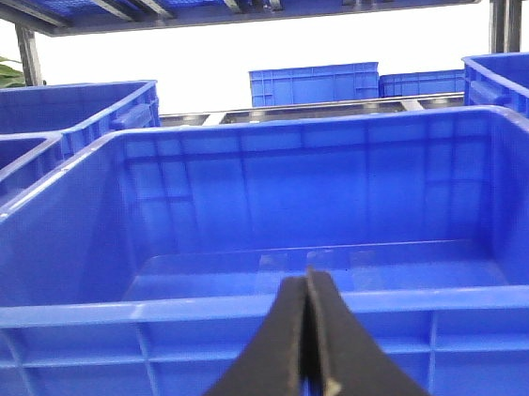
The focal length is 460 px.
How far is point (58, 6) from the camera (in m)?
1.915
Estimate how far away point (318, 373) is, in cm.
8.5
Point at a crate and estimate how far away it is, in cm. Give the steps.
Pixel: (353, 81)
Edge pixels: (251, 89), (378, 79)
Span in pixels = sqrt((378 - 251)**2 + (89 - 79)**2) = 127 px
Actual span ~ 42.0 cm
Distance from the camera = focal length * actual span / span in pixels = 460 * 42.0 / 127 = 152.1 cm
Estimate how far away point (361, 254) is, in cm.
53.7
